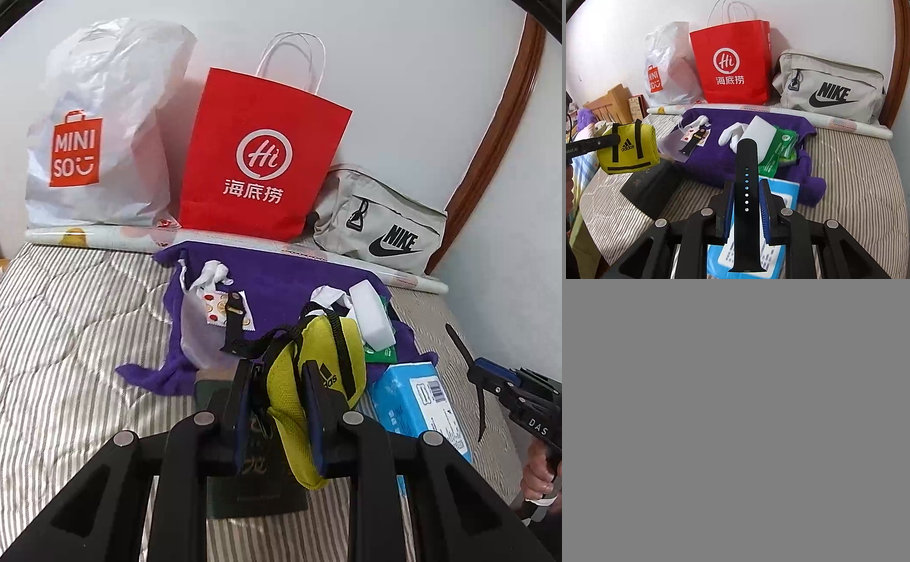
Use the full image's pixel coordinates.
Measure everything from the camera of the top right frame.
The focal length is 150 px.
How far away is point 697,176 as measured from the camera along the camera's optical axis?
27.9 centimetres

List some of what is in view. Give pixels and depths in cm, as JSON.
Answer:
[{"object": "dark box", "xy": [650, 186], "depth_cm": 22.4}, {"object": "black watch strap", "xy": [746, 198], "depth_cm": 10.9}, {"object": "white sponge", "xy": [761, 135], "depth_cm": 26.3}, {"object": "purple towel", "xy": [719, 154], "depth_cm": 33.5}]

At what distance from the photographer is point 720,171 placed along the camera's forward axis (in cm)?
26.1

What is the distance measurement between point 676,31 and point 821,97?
1.632ft

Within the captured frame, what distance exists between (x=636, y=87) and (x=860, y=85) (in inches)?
43.11

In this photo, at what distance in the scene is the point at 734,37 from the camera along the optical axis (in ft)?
1.153

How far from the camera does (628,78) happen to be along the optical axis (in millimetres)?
730

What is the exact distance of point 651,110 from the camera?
55.6cm

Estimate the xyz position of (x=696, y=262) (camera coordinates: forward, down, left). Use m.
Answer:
(0.043, 0.048, 0.017)

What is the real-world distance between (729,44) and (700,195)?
394mm

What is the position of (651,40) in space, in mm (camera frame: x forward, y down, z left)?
(386, -357, 314)

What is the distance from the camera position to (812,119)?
0.354 meters

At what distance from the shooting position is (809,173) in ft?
0.775

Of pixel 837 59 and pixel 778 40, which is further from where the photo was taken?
pixel 778 40

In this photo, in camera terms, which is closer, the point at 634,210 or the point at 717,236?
the point at 717,236

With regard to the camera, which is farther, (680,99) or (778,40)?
(680,99)

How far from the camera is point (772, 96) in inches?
19.01

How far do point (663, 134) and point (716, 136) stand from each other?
0.194m
